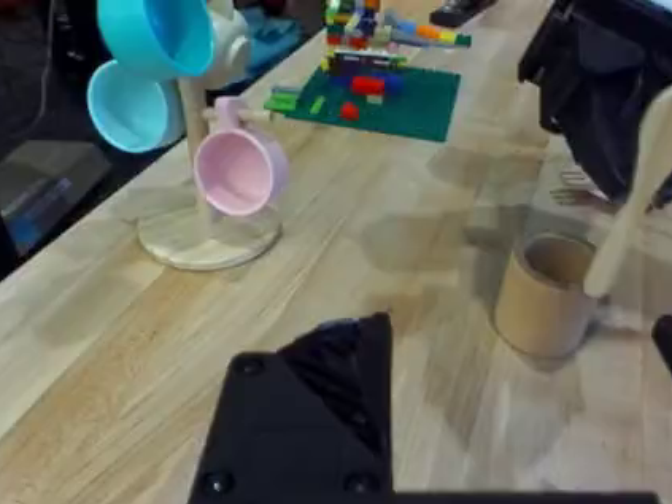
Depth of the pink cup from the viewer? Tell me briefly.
The depth at the pink cup is 37.9cm.

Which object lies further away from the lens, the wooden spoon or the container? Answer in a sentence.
Looking at the wooden spoon and the container, the one further back is the container.

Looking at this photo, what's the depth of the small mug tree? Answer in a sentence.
Measured from the camera, the small mug tree is 36.8cm away.

